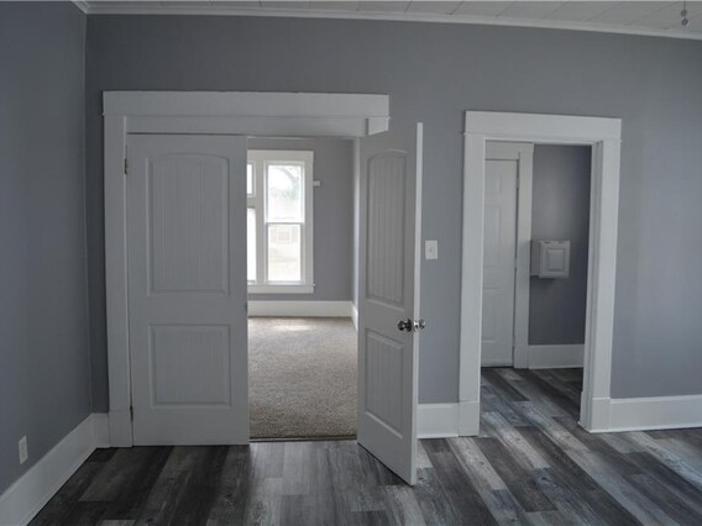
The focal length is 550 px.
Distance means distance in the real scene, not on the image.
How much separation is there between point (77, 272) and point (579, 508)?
9.98ft

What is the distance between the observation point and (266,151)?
778 cm

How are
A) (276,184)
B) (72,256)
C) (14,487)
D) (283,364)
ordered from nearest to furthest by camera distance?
(14,487) < (72,256) < (283,364) < (276,184)

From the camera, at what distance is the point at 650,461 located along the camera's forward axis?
131 inches

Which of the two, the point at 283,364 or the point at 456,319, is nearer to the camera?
the point at 456,319

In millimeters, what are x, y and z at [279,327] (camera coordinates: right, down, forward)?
(-915, 837, 7173)

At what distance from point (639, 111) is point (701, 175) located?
0.64m

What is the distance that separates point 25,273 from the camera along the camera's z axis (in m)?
2.69

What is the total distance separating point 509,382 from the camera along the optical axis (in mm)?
4904

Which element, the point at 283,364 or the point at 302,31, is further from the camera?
the point at 283,364

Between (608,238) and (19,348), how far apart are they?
3.47m

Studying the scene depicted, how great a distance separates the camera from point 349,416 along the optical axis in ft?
13.2

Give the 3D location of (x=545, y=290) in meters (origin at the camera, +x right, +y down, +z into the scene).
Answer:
(1.88, 0.27, 5.30)

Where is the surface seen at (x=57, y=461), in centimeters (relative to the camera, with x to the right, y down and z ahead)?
(-156, 106, 299)

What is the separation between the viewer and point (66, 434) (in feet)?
10.2

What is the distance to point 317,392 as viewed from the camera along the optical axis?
15.0 feet

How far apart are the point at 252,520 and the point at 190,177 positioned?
1985mm

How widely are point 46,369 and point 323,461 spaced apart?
1596mm

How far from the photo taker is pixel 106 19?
3.36 metres

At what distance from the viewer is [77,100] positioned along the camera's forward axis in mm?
3285

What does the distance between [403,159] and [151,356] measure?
6.50 feet

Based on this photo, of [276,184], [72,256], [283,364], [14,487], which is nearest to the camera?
[14,487]

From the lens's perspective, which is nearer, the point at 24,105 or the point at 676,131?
the point at 24,105
